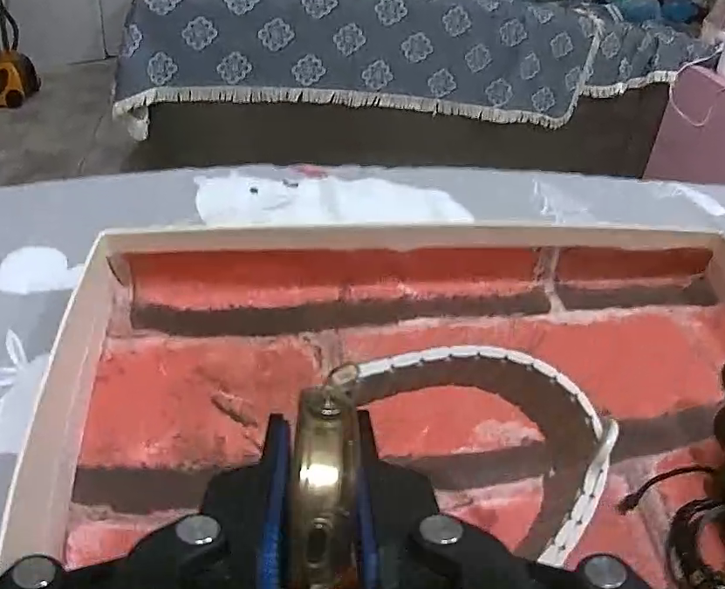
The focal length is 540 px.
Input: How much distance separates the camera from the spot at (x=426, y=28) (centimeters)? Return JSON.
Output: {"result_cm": 122.4}
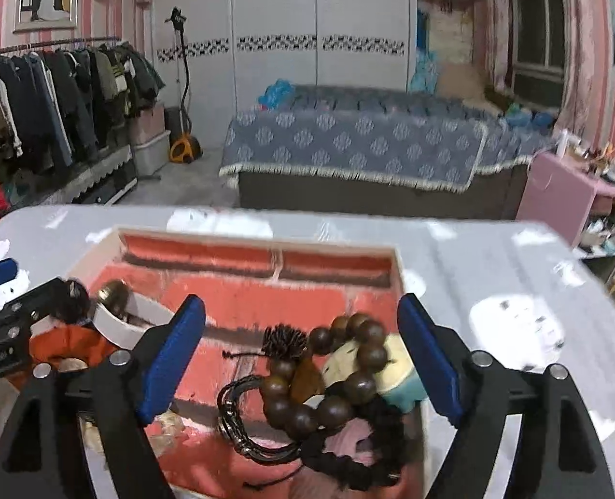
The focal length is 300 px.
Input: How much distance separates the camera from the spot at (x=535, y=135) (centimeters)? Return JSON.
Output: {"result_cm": 122.6}
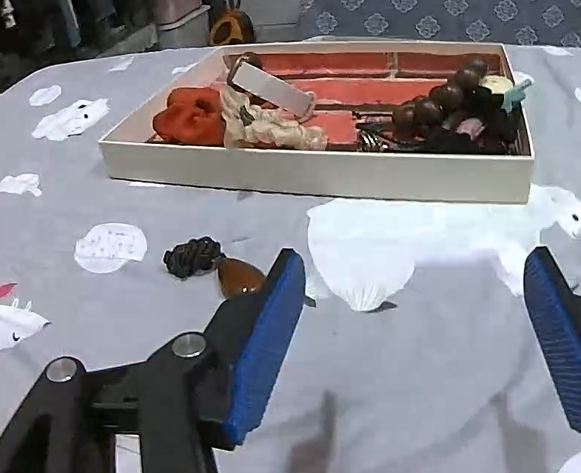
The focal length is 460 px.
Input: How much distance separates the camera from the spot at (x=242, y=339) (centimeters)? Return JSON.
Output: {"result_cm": 8.7}
